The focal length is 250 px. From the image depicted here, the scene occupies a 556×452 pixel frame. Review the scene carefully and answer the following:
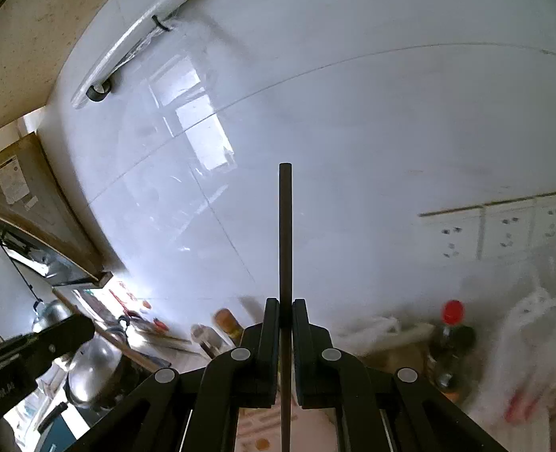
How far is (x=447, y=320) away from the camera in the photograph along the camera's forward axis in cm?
24.0

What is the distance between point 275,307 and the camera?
0.345 feet

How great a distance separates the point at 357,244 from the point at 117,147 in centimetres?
37.2

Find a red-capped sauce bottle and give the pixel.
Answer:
[449, 344]

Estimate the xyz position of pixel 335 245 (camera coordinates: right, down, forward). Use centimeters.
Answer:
(6.9, 2.3, 28.9)

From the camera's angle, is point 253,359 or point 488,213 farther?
point 488,213

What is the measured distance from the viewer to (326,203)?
10.38 inches

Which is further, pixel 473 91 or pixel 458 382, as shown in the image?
pixel 458 382

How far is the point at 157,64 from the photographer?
22.0cm

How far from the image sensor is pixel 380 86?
17.9cm

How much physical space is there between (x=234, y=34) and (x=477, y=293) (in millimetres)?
423

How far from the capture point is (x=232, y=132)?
250 millimetres

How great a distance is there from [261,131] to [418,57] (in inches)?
6.69

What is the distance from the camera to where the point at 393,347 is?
0.324m

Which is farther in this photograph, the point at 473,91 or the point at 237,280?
the point at 237,280

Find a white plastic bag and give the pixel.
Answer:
[526,351]

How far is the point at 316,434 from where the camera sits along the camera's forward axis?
24.8 centimetres

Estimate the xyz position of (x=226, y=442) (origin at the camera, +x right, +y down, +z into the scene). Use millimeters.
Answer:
(-13, 52, 42)

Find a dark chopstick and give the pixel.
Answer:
(285, 227)
